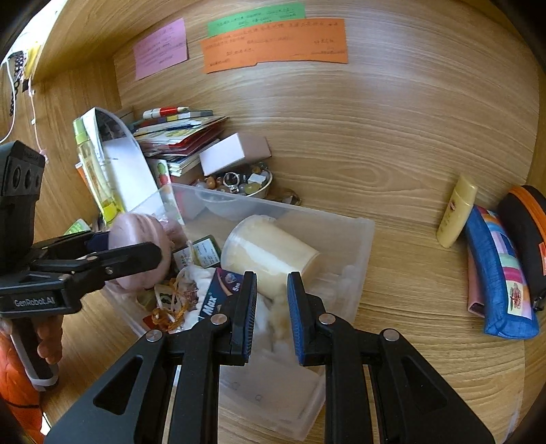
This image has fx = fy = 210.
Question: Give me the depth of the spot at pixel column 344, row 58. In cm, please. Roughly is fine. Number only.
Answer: 18

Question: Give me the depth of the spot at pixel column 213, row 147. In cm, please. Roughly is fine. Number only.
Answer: 25

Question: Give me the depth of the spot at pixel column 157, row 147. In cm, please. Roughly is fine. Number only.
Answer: 23

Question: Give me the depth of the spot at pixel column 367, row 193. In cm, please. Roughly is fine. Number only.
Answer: 27

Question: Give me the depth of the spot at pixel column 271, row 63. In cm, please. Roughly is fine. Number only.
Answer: 21

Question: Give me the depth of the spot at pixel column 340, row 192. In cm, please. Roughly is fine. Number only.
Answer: 29

